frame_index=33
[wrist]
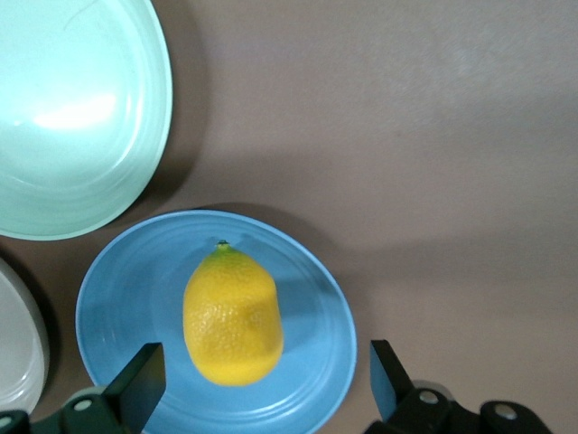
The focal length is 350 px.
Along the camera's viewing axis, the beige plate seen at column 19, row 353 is 0.28 meters out.
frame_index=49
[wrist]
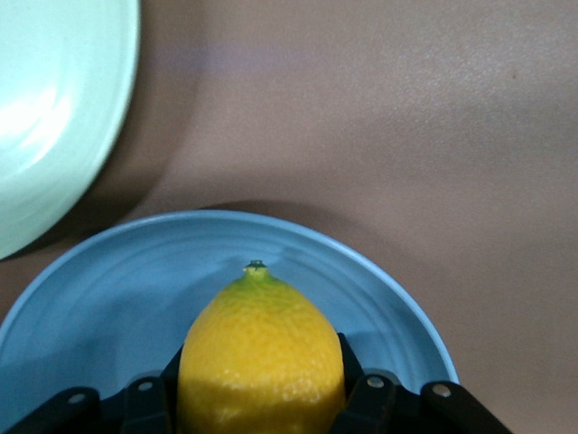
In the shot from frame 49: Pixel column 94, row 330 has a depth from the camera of 0.15 meters.
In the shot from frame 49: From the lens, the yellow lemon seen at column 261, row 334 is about 0.11 meters away.
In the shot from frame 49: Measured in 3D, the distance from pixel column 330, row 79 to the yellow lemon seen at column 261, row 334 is 0.10 meters.
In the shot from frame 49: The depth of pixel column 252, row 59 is 0.14 meters.
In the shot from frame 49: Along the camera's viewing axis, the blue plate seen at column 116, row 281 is 0.14 meters out.
